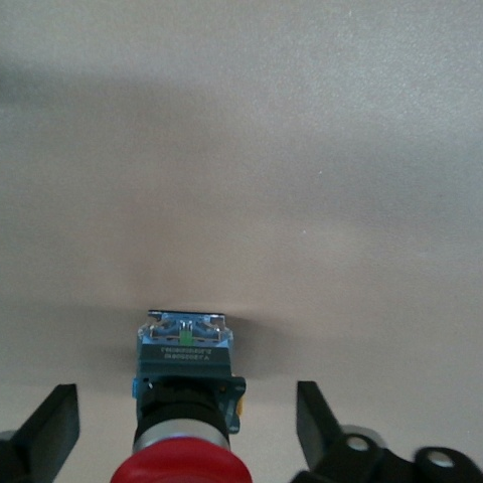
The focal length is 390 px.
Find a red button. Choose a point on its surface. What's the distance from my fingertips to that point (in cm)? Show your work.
Where the fingertips would meet: at (188, 393), depth ≈ 16.4 cm
Red button: at (175, 460), depth ≈ 11.3 cm
Ahead = object depth − fingertip depth = 11.3 − 16.4 = -5.1 cm
Right of the fingertips ≈ -0.1 cm
Down from the fingertips ≈ 0.0 cm
Straight-line distance = √(ahead² + right² + down²) = √((-5.1)² + (-0.1)² + 0.0²) = 5.1 cm
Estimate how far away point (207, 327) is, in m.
0.169
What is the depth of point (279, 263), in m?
0.164
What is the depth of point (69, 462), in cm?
20.1
